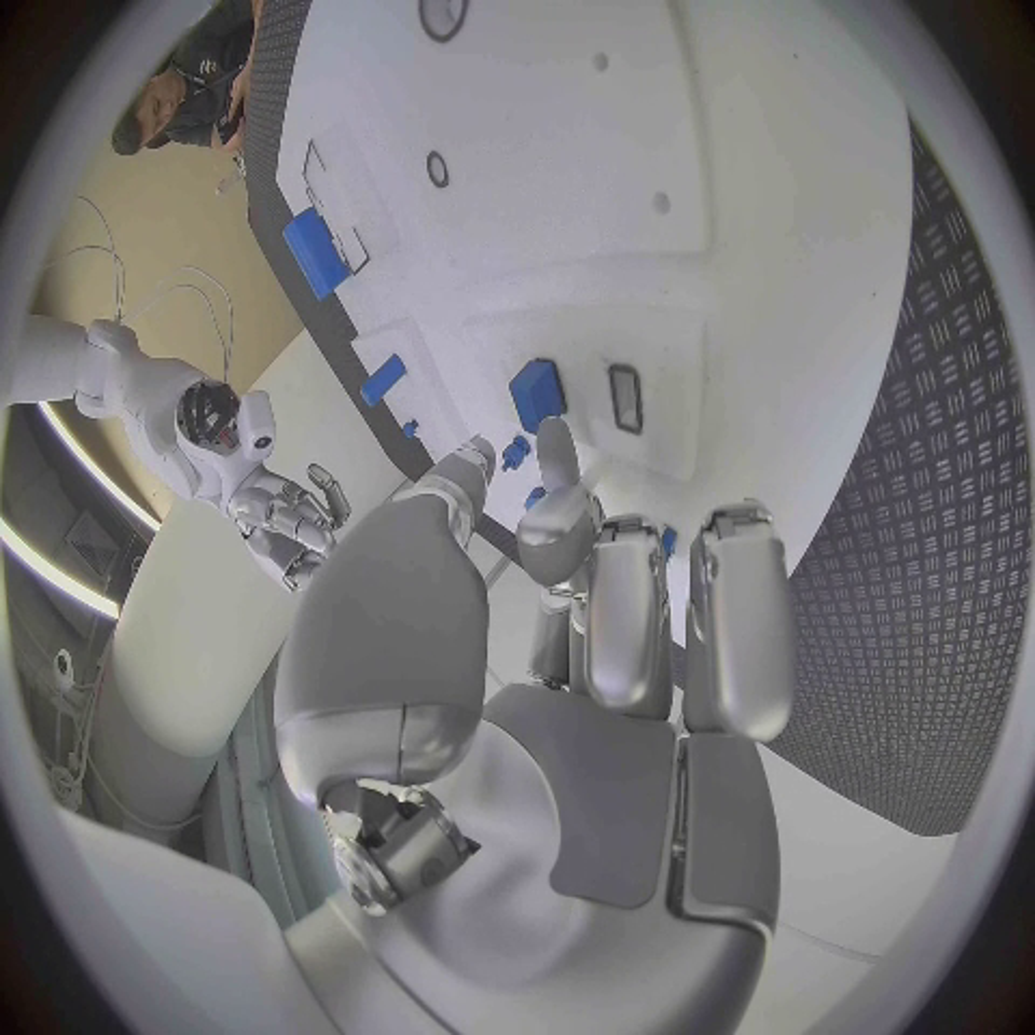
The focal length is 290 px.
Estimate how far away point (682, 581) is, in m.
0.161
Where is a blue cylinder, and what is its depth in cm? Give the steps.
Location: (393, 367)
Edges: (365, 398), (401, 362)
Size in the image = sqrt((401 - 365)**2 + (398 - 362)**2) = 51 px
Real size ~ 3.5 cm
Depth = focal length * real size / size in the image = 290 * 3.5 / 51 = 19.9 cm
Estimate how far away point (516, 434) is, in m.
0.187
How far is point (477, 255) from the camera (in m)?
0.096
